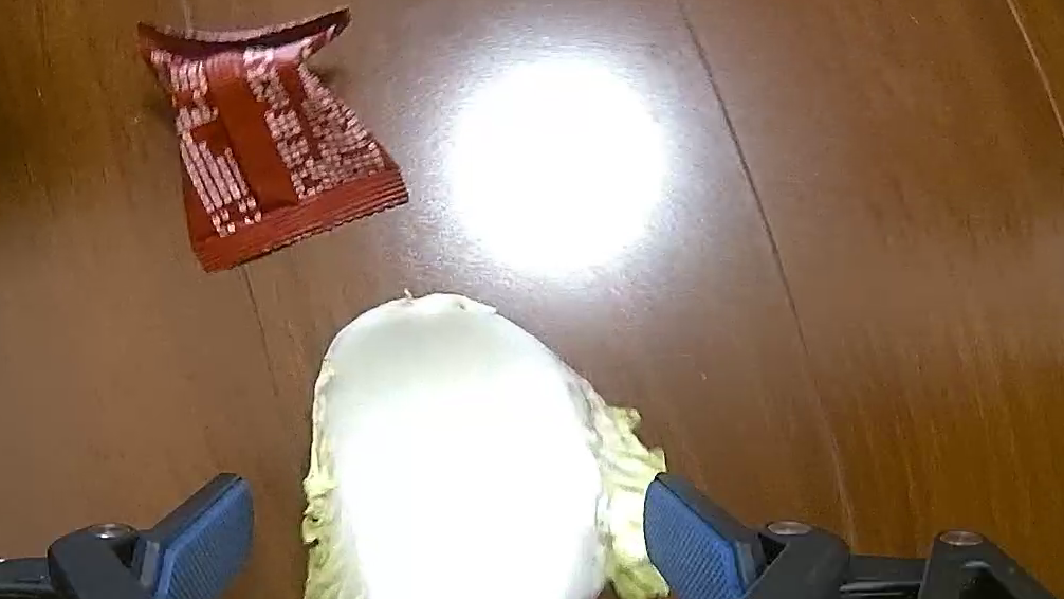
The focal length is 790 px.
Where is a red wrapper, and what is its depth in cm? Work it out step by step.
Position in the image: (278, 163)
Edge pixels: (249, 30), (304, 236)
Apparent span = √((304 − 249)² + (236 − 30)²) = 213 px
Physical span ≈ 5.6 cm
Distance = focal length × physical span / apparent span = 790 × 5.6 / 213 = 20.8 cm
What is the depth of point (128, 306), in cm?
20.2
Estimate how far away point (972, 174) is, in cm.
22.0
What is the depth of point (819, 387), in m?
0.206
